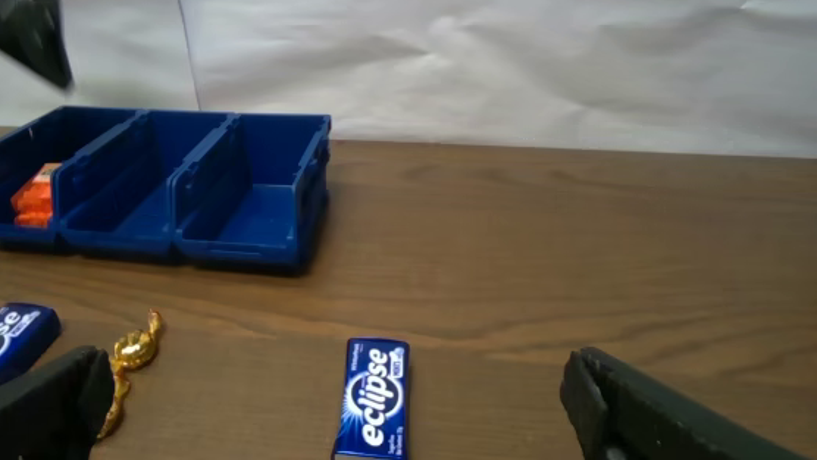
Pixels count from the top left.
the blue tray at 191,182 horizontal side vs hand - Left
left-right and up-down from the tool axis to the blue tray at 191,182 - Left: 12.8 cm, down: 9.8 cm
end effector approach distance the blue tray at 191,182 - 27.3 cm
